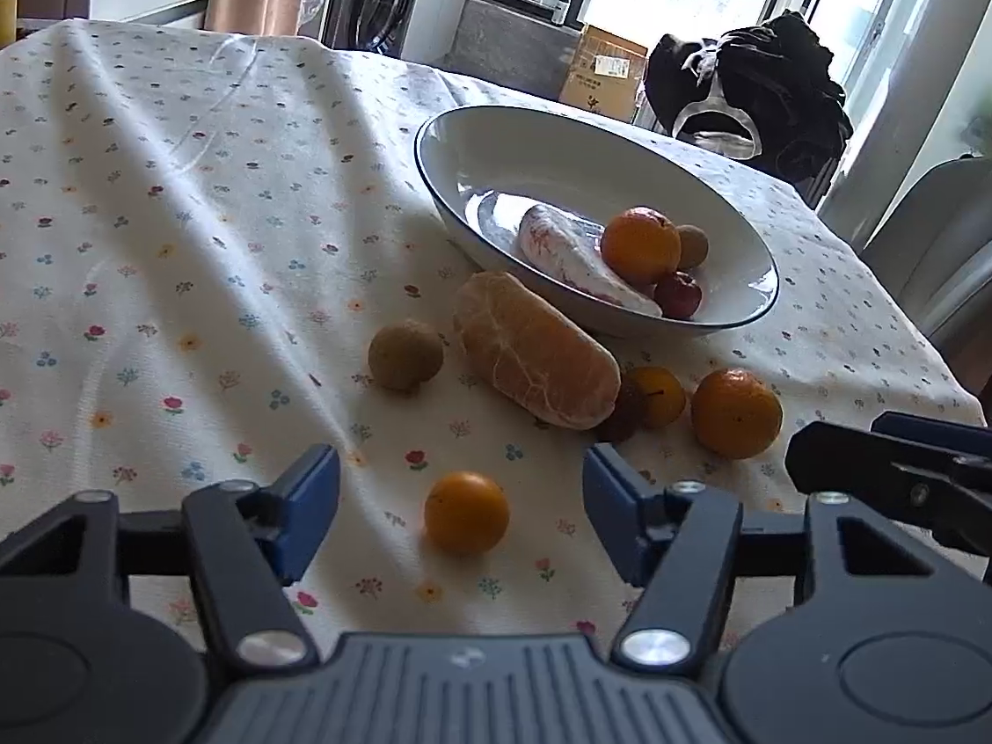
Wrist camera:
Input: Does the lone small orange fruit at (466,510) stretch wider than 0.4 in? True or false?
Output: true
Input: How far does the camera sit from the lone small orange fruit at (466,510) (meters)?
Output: 0.183
